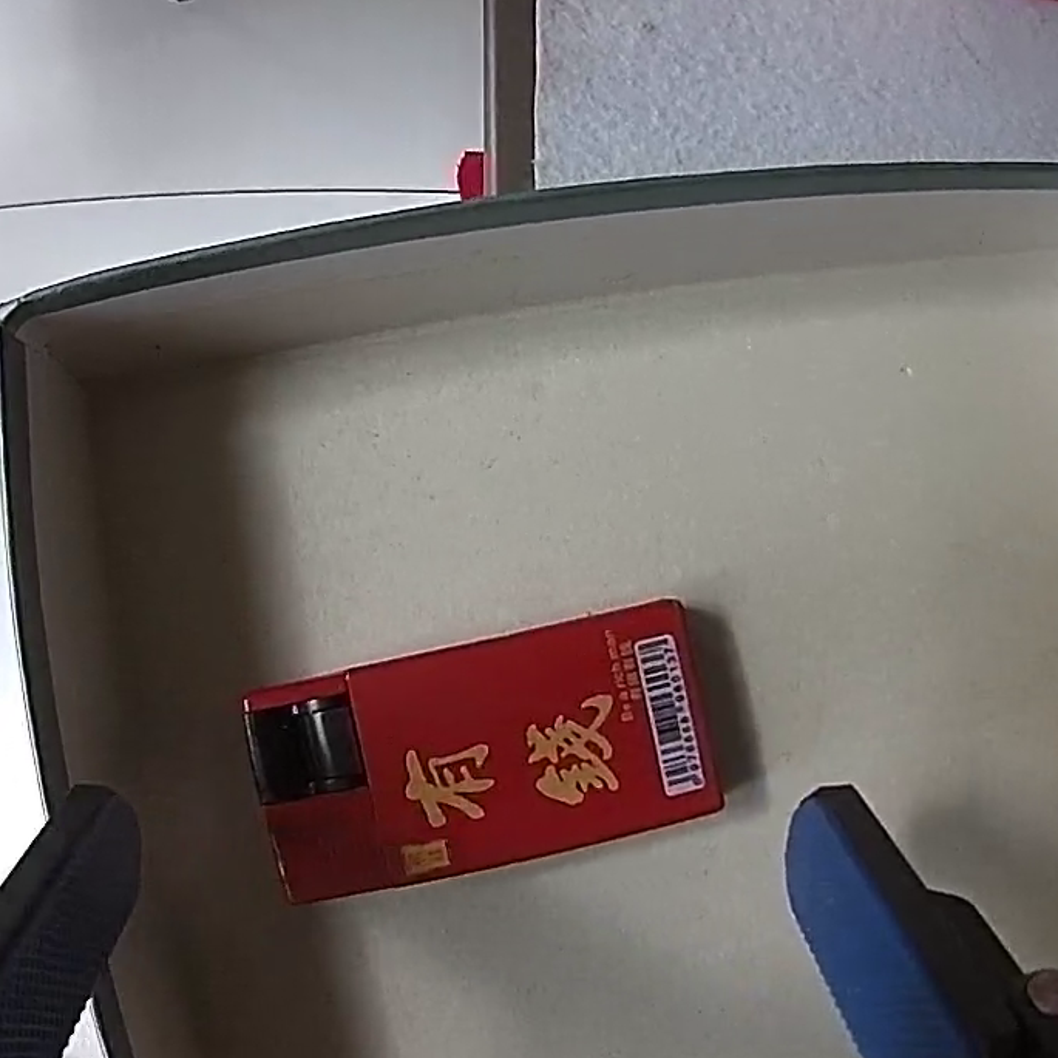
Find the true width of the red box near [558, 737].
Best guess: 3.3 cm.
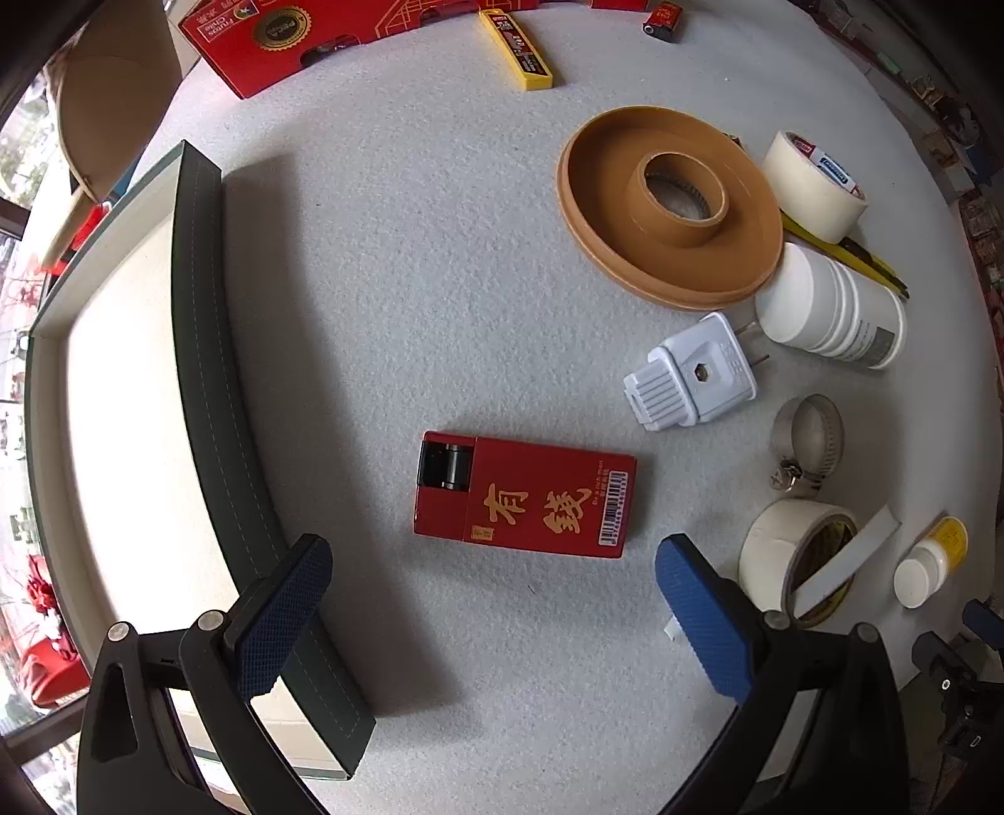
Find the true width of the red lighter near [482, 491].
Best guess: 3.3 cm.
